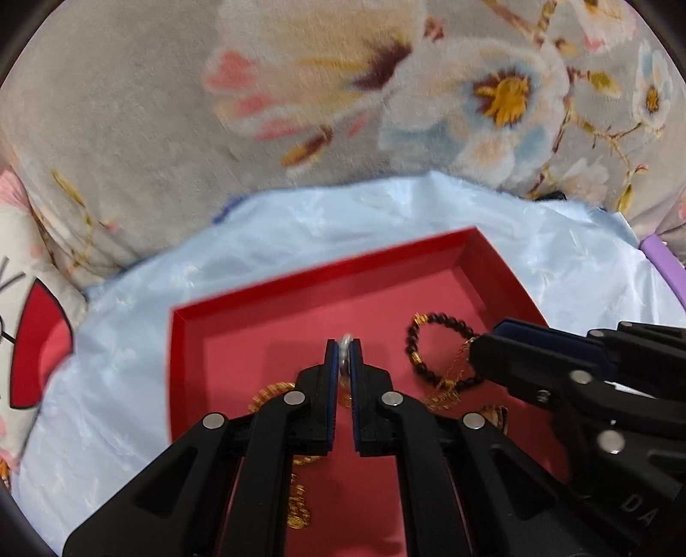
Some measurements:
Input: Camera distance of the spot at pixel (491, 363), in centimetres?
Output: about 8.5 cm
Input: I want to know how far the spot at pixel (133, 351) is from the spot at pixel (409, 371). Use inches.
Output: about 10.1 in
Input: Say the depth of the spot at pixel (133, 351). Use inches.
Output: about 7.6 in
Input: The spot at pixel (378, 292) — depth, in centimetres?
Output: about 21.2 cm
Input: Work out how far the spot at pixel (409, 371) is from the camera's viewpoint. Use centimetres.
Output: about 17.3 cm
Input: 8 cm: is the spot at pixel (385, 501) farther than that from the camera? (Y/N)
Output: Y
